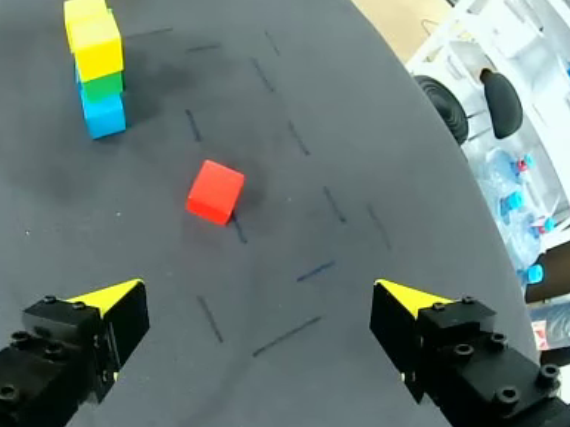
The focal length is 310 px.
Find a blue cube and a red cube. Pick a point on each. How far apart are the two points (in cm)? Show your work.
Blue cube: at (105, 118), depth ≈ 20.8 cm
Red cube: at (217, 186), depth ≈ 20.4 cm
Difference across the image ≈ 10.1 cm
Depth difference = 20.8 − 20.4 = 0.4 cm
Distance = √(difference across the image² + depth difference²) = √(10.1² + 0.4²) = 10.1 cm
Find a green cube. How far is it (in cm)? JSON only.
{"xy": [99, 89], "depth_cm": 18.6}
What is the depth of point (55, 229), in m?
0.18
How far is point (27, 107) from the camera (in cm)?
21.1
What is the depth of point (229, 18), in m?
0.32
